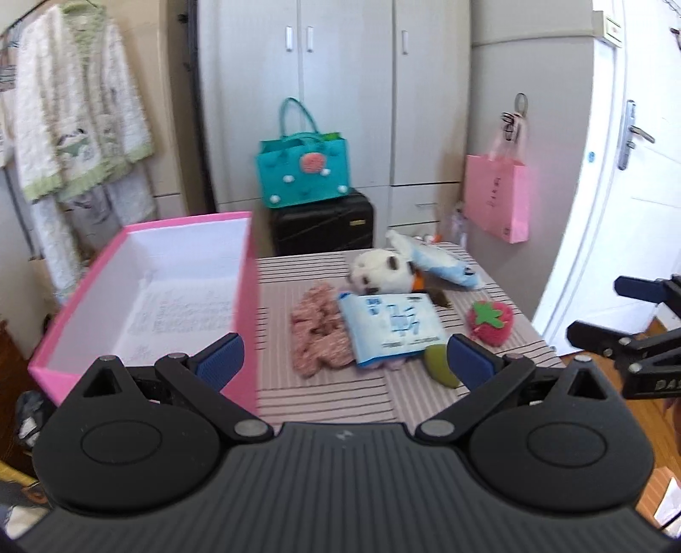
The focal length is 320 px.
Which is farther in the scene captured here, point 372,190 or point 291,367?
point 372,190

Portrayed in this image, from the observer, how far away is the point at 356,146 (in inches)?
45.85

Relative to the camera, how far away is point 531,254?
36.75 inches

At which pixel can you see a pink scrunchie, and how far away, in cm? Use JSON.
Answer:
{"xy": [319, 336], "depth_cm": 33.9}

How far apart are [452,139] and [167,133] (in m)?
1.178

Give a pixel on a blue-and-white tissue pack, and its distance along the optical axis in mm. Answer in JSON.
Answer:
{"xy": [394, 328], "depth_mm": 332}

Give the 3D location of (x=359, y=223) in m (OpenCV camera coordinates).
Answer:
(0.055, -0.131, 1.083)

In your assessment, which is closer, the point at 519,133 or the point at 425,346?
the point at 425,346

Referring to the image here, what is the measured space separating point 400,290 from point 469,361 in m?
0.278

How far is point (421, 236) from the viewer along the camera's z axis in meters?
1.452

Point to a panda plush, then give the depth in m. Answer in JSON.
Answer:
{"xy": [381, 270], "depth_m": 0.379}

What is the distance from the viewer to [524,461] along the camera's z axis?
0.045 metres

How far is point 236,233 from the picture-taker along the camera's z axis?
0.438m

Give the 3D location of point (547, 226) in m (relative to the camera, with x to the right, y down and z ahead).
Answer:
(0.635, -0.110, 0.836)

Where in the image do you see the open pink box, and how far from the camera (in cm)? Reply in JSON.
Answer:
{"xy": [145, 298], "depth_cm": 42.1}

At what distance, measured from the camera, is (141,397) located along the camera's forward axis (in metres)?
0.063

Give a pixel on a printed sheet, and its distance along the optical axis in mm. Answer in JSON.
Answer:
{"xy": [179, 311], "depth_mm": 403}

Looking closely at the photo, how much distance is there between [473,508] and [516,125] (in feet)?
3.633

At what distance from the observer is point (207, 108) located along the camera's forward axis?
37.65 inches

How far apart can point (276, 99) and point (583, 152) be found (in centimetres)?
99.7

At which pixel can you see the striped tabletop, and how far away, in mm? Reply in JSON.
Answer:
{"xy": [332, 400], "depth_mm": 301}

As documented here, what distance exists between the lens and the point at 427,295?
431 mm
